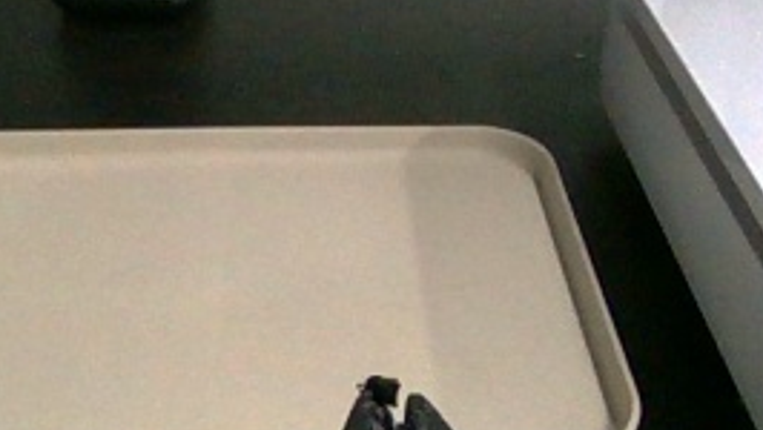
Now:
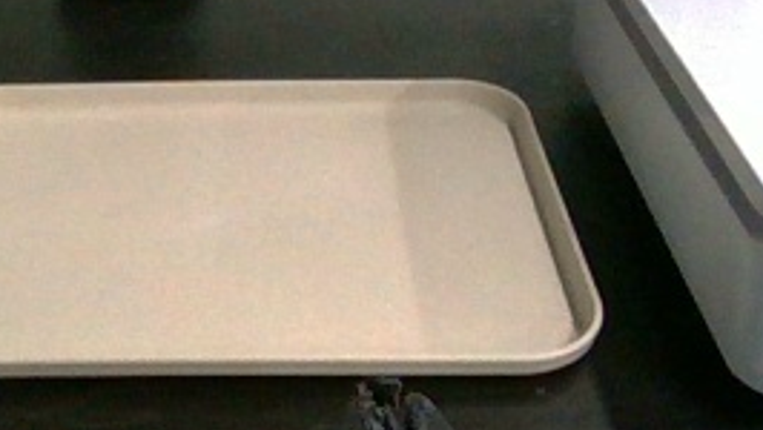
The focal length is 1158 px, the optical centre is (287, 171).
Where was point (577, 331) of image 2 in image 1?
[614, 429]
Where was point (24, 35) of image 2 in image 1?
[22, 70]
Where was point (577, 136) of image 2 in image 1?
[607, 189]
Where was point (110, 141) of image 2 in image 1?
[111, 195]
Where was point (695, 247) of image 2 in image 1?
[741, 341]
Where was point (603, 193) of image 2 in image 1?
[636, 258]
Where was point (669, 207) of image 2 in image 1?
[711, 289]
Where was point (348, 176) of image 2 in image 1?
[364, 237]
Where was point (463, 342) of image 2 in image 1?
out of view
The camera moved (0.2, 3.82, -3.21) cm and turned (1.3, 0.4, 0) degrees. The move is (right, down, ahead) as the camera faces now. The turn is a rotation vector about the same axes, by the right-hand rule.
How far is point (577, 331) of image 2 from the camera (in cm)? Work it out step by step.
In image 1: (614, 429)
Lens distortion: small
Corrected for the turn = (614, 429) rotated by (-1.3, -0.4, 0) degrees = (607, 456)
Shift in y = 456 − 331 = 125 px
Pixels from centre = 456 − 171 = 285 px
Depth = (focal length × move down − pixels from centre × move ahead) ÷ shift = (1158 × 3.82 − 285 × (-3.21)) ÷ 125 = (4423.56 − (-914.85)) ÷ 125 = 5338.41 ÷ 125 = 42.7 cm
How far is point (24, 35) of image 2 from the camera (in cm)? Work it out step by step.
In image 1: (22, 70)
Lens distortion: small
Corrected for the turn = (22, 70) rotated by (-1.3, -0.4, 0) degrees = (14, 96)
Shift in y = 96 − 35 = 61 px
Pixels from centre = 96 − 171 = -75 px
Depth = (focal length × move down − pixels from centre × move ahead) ÷ shift = (1158 × 3.82 − (-75) × (-3.21)) ÷ 61 = (4423.56 − 240.75) ÷ 61 = 4182.81 ÷ 61 = 68.6 cm
